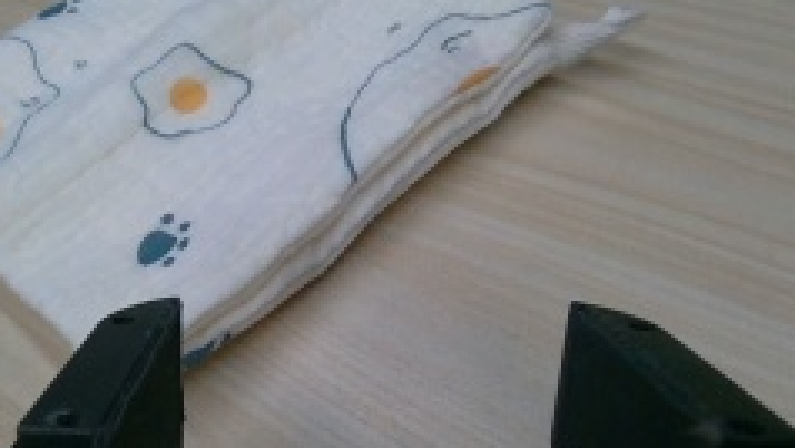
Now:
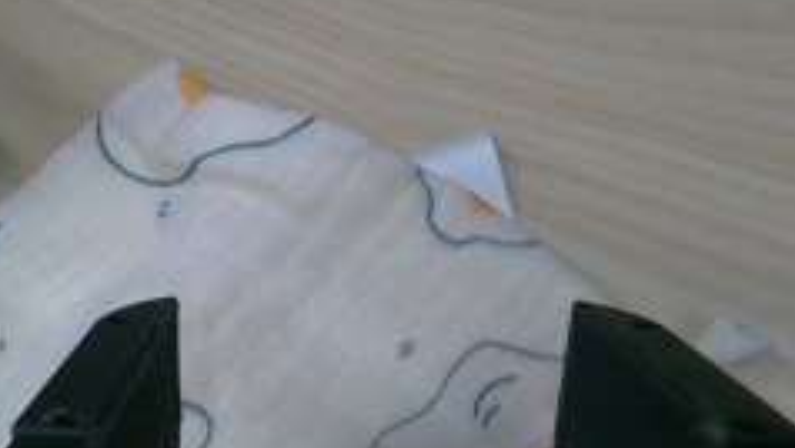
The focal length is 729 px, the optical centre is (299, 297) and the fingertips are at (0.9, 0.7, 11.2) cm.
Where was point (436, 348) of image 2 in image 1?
[415, 23]
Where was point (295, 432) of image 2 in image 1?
[311, 82]
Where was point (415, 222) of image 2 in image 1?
out of view
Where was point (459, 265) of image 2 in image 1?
out of view
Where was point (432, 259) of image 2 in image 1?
out of view
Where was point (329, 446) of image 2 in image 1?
[338, 82]
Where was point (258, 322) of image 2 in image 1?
[286, 26]
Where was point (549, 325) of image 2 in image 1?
[493, 0]
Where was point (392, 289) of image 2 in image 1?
out of view
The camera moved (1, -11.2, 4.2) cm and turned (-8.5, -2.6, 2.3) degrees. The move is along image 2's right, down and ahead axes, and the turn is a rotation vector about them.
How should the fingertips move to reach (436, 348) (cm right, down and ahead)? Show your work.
Same point in image 1: (415, 23)
Lens distortion: small
With the camera's turn undone = (415, 23) rotated by (8.5, 2.6, -2.3) degrees = (445, -117)
Parallax in y = -117 - 348 = -465 px
Pixels from centre = -117 - 297 = -414 px
Depth = (focal length * move down - pixels from centre * move ahead) / parallax = (729 * (-11.2) - (-414) * 4.2) / (-465) = (-8164.8 - (-1738.8)) / (-465) = -6426 / (-465) = 13.8 cm
Right of the camera = (x - centre x) * depth / focal length = (436 - 299) * 13.8 / 729 = 2.6 cm
Down from the camera = (y - centre y) * depth / focal length = (348 - 297) * 13.8 / 729 = 1.0 cm
Offset = (right, down, depth) - fingertips = (2.6, 1.0, 13.8) - (0.9, 0.7, 11.2) = (1.7, 0.3, 2.6) cm
Between the fingers? no
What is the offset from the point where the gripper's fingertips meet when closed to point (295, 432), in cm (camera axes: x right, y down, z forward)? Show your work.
Same point in image 1: (311, 82)
Lens distortion: small
With the camera's turn undone = (311, 82) rotated by (8.5, 2.6, -2.3) degrees = (334, -43)
Parallax in y = -43 - 432 = -475 px
Pixels from centre = -43 - 297 = -340 px
Depth = (focal length * move down - pixels from centre * move ahead) / parallax = (729 * (-11.2) - (-340) * 4.2) / (-475) = (-8164.8 - (-1428)) / (-475) = -6736.8 / (-475) = 14.2 cm
Right of the camera = (x - centre x) * depth / focal length = (295 - 299) * 14.2 / 729 = -0.1 cm
Down from the camera = (y - centre y) * depth / focal length = (432 - 297) * 14.2 / 729 = 2.6 cm
Offset = (right, down, depth) - fingertips = (-0.1, 2.6, 14.2) - (0.9, 0.7, 11.2) = (-1.0, 1.9, 3.0) cm
Between the fingers? no
